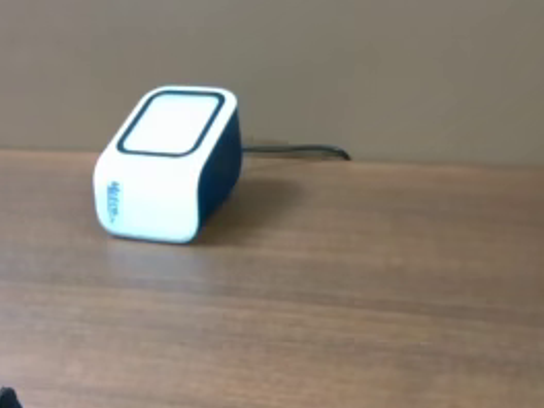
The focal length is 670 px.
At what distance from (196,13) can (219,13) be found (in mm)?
22

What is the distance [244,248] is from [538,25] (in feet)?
0.996

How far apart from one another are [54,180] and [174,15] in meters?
0.194

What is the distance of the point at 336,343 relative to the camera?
0.401m

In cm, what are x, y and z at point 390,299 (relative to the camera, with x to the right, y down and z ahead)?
(7.8, 6.2, 43.3)

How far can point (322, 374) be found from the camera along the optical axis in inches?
14.89

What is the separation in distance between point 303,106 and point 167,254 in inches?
7.98

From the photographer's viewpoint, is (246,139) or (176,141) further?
(246,139)

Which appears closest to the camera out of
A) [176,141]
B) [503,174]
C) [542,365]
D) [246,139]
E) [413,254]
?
[542,365]

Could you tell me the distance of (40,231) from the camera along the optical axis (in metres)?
0.568

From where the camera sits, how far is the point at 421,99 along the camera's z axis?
23.32 inches

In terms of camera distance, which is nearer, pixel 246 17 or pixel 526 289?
pixel 526 289

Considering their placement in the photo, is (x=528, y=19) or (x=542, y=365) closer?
(x=542, y=365)

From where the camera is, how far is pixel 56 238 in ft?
1.818

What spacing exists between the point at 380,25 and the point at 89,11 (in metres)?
0.275

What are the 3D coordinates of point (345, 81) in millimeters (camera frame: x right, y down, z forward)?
(68, -112, 605)

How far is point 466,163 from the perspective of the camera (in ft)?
1.980

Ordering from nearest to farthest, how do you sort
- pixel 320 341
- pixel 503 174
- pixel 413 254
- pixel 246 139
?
pixel 320 341 → pixel 413 254 → pixel 503 174 → pixel 246 139

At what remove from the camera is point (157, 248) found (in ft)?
1.718

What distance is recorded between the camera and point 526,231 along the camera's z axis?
19.24 inches

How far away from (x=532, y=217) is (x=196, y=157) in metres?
0.264

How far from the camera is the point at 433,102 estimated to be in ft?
1.936

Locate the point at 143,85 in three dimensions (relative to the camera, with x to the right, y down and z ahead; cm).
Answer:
(-12.3, -11.6, 66.7)
